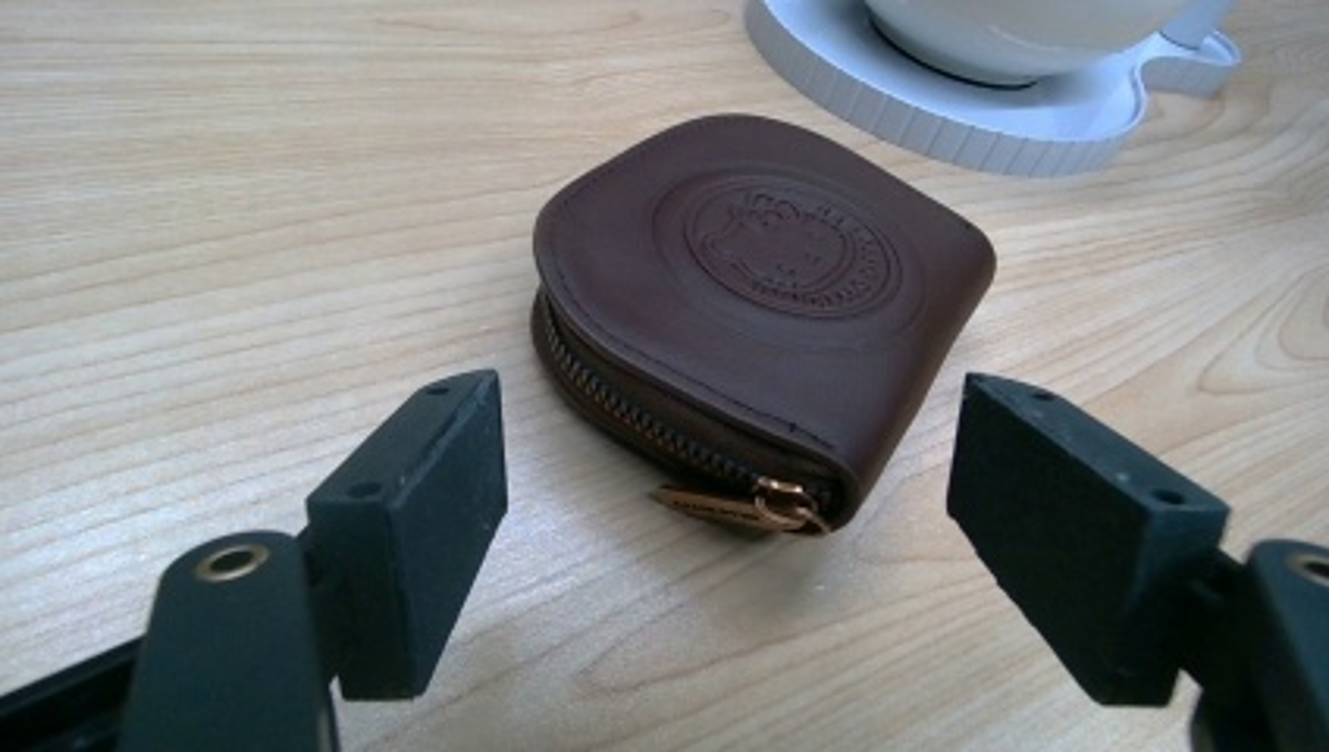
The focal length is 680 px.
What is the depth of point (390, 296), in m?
0.158
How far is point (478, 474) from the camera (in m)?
0.087
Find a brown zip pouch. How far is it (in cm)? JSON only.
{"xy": [763, 283], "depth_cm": 14.0}
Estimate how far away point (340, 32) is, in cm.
22.2
